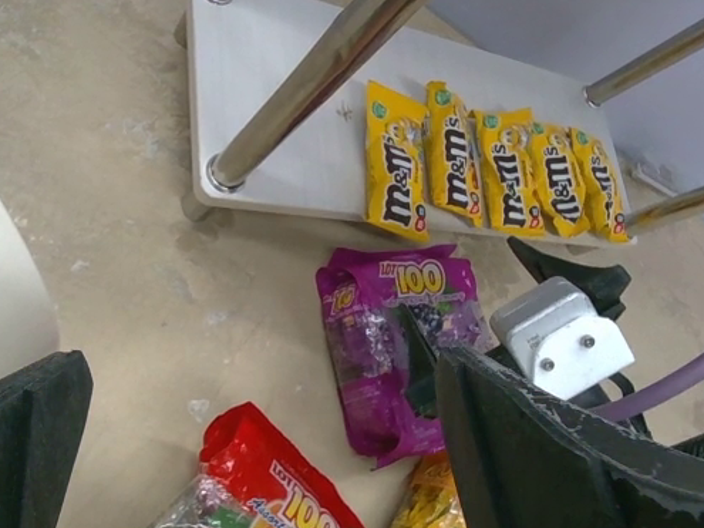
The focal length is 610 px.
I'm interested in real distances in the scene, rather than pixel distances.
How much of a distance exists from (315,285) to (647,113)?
0.556 meters

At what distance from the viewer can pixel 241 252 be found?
49.0cm

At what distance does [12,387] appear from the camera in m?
0.107

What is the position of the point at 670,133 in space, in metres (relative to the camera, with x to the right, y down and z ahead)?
(0.419, -0.174, 0.845)

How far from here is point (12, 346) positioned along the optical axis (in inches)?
7.86

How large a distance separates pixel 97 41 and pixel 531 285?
0.487 meters

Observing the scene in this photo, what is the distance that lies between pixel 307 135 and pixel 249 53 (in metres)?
0.079

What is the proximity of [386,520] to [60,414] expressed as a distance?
0.419 m

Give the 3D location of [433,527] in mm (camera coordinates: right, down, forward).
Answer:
(58, 193, 455)

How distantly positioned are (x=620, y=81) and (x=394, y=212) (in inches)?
14.73

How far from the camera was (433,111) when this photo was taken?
53.6 cm

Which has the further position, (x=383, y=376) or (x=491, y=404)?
(x=383, y=376)

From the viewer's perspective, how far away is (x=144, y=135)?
471mm

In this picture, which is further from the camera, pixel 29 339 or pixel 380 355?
pixel 380 355

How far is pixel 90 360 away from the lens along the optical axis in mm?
403

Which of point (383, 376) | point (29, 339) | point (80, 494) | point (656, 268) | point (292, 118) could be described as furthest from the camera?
point (656, 268)

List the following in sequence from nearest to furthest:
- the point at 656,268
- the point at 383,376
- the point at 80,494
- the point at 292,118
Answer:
the point at 292,118 < the point at 80,494 < the point at 383,376 < the point at 656,268

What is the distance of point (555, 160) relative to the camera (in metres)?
0.612

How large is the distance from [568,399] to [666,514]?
23.6 cm

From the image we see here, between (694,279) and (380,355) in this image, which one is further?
(694,279)

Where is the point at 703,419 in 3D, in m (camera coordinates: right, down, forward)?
(0.422, 0.187, 0.777)

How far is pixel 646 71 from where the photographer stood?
26.30 inches

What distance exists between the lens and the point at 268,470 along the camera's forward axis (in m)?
0.368
